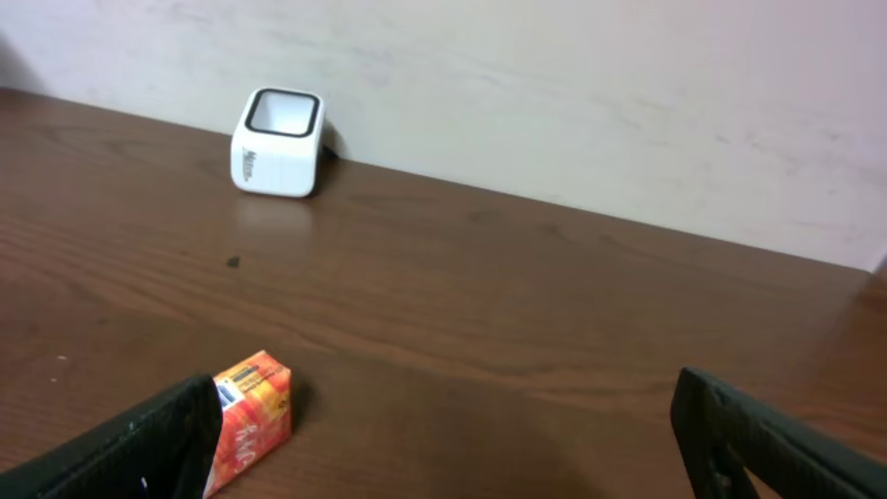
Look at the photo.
- how far is the hand from the orange box located at <254, 383> at the finger tips
[a] 68.0 cm
[b] 7.7 cm
[c] 32.9 cm
[d] 15.9 cm
- d
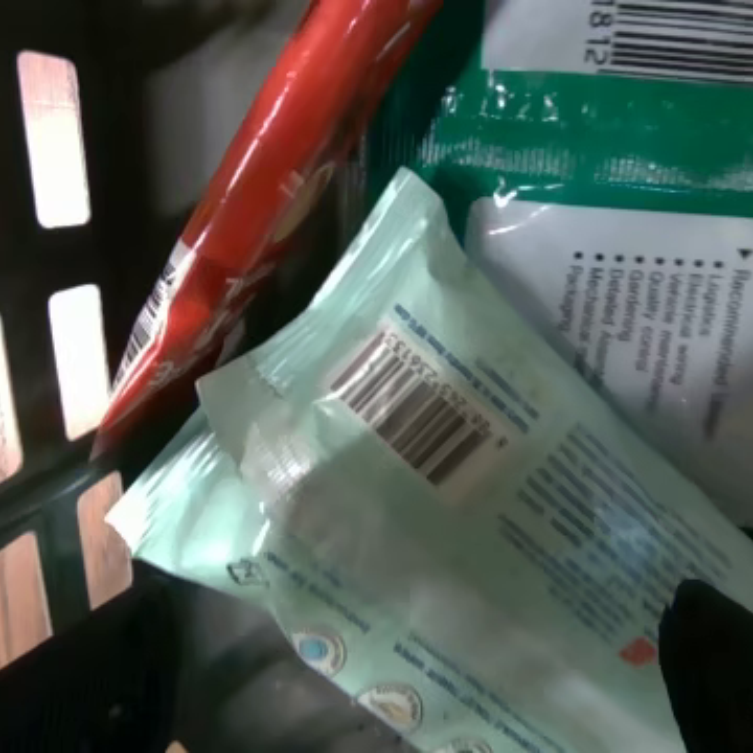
- how far is the hand from the package located at <406, 488> at the finger tips
[a] 5.3 cm
[b] 3.2 cm
- b
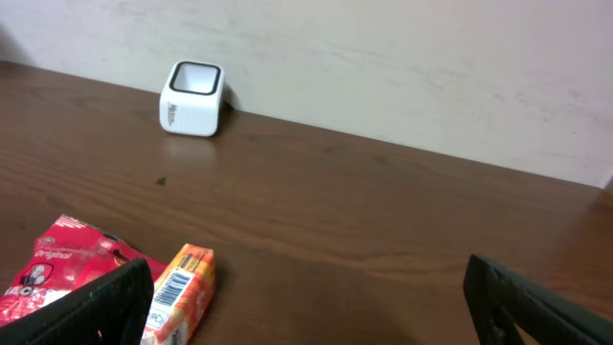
- how far is the hand from the package located at <186, 282> at the finger tips
[a] 15.0 cm
[b] 7.5 cm
- a
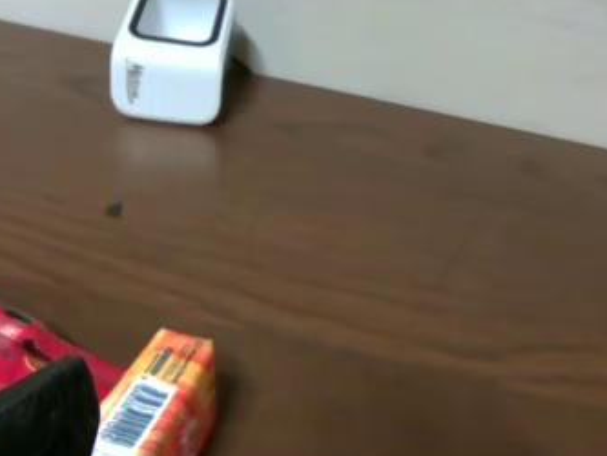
- how far is the hand from the package located at <157, 422> at the finger tips
[a] 14.7 cm
[b] 10.1 cm
[c] 21.4 cm
- a
